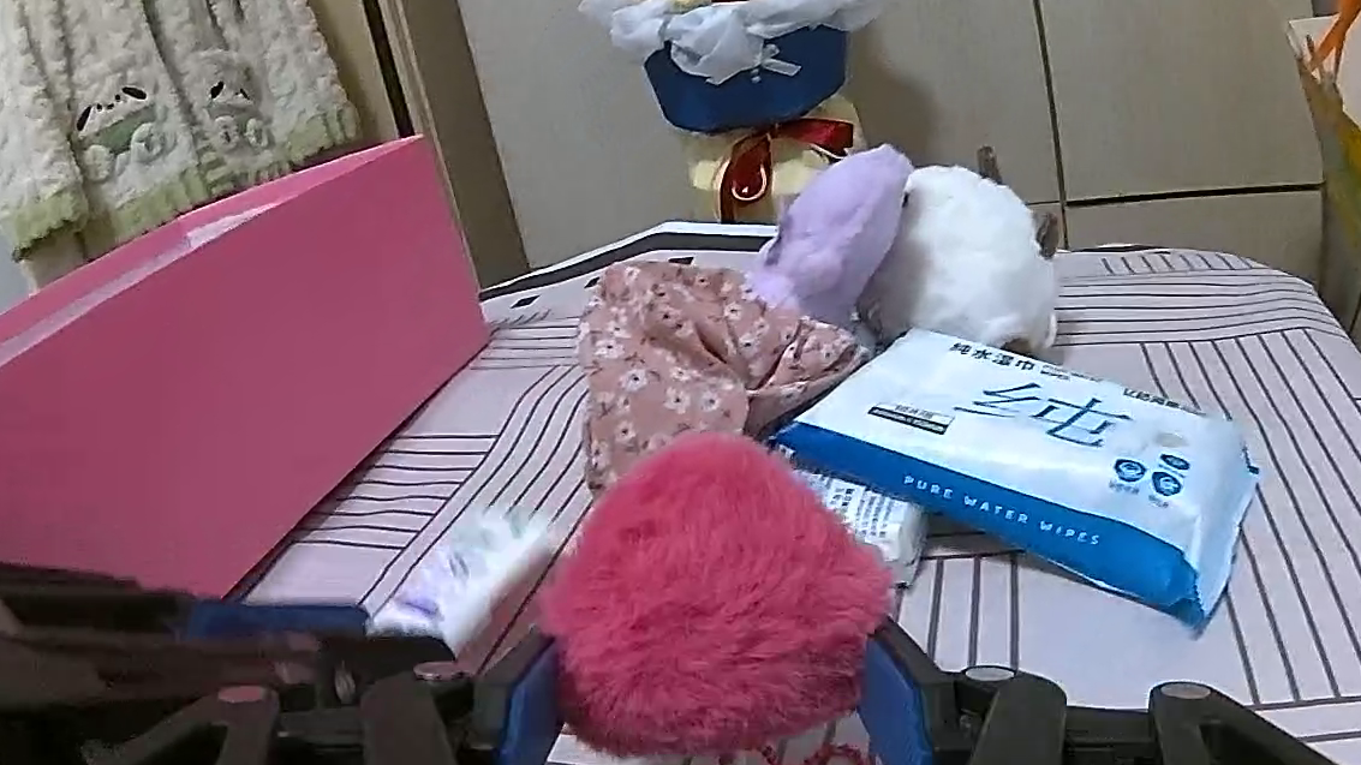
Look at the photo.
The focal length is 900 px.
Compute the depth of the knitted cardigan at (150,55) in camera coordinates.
0.916 m
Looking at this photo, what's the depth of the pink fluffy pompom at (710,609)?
0.128 m
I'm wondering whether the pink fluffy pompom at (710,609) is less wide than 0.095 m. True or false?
true
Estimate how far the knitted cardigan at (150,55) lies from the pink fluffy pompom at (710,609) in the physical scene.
1.188 m
